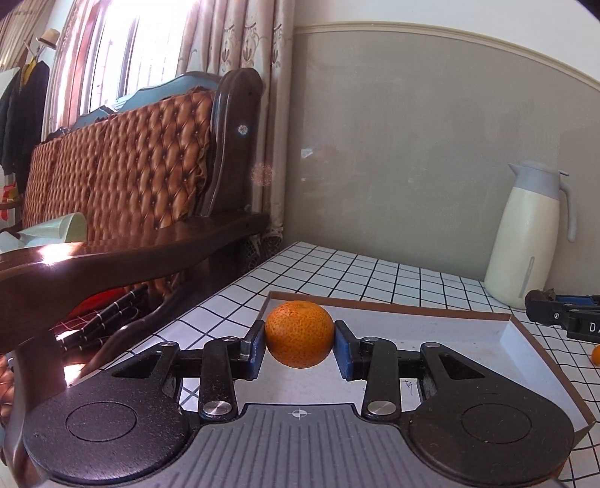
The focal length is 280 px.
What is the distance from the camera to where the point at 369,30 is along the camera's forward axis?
48.3cm

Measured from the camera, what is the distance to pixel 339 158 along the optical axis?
24.14 inches

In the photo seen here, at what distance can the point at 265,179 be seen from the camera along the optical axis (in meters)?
0.646

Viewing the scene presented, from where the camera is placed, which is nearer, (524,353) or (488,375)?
(488,375)

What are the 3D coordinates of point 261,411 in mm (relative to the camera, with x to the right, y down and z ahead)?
(-9, 37, 60)

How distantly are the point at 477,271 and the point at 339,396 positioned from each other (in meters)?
0.494

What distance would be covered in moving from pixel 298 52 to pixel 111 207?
630mm

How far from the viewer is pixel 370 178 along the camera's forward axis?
0.598m

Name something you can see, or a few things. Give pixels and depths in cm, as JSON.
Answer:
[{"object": "orange tangerine", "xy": [299, 334], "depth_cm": 12.4}, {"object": "shallow white box", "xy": [450, 330], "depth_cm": 31.2}, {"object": "wooden sofa", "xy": [131, 180], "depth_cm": 59.0}]

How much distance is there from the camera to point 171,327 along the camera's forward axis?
305 mm

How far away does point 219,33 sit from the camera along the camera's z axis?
21.06 inches

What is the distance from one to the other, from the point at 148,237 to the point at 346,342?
1.269 feet

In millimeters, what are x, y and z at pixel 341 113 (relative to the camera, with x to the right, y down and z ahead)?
(95, -333, 579)

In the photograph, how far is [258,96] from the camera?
568 millimetres

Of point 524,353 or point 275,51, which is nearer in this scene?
point 524,353

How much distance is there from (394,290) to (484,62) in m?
0.555

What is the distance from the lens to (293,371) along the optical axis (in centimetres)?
26.4
